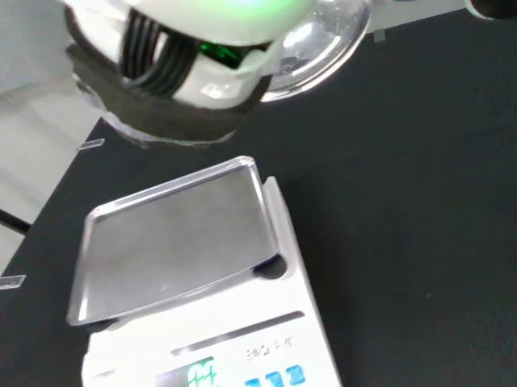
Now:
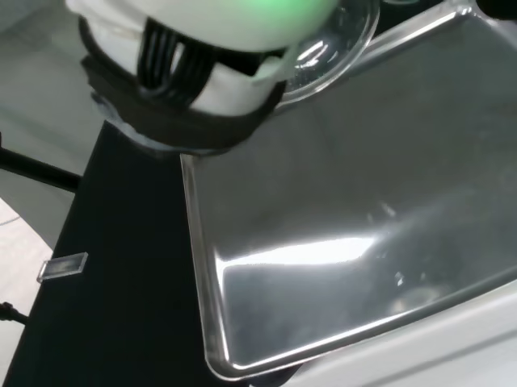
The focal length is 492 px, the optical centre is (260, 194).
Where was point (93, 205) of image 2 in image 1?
[34, 244]
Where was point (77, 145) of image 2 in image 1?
[37, 196]
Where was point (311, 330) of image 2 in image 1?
[123, 310]
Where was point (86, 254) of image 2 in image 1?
[24, 275]
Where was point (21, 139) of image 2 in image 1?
out of view
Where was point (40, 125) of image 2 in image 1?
[8, 174]
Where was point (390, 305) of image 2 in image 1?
[159, 300]
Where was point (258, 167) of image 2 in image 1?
[126, 231]
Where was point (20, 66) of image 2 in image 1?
[0, 124]
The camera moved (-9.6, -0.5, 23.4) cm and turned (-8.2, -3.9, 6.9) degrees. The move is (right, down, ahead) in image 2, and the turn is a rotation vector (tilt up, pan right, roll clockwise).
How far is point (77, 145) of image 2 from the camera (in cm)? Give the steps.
Match in image 1: (37, 196)
Lens distortion: small
With the camera's turn undone = (37, 196) rotated by (8.2, 3.9, -6.9) degrees = (73, 151)
Shift in y = 151 − 145 = 6 px, too small to triangulate
Depth ≈ 158.2 cm
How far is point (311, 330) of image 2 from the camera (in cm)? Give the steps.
Match in image 1: (123, 310)
Lens distortion: small
With the camera's turn undone = (123, 310) rotated by (8.2, 3.9, -6.9) degrees = (171, 249)
Shift in x = 171 − 311 = -140 px
Pixels from centre = 171 − 260 = -89 px
Depth = (focal length × move right − pixels from centre × move ahead) ÷ shift = (492 × (-9.6) − (-89) × 23.4) ÷ (-140) = (-4723.2 − (-2082.6)) ÷ (-140) = -2640.6 ÷ (-140) = 18.9 cm
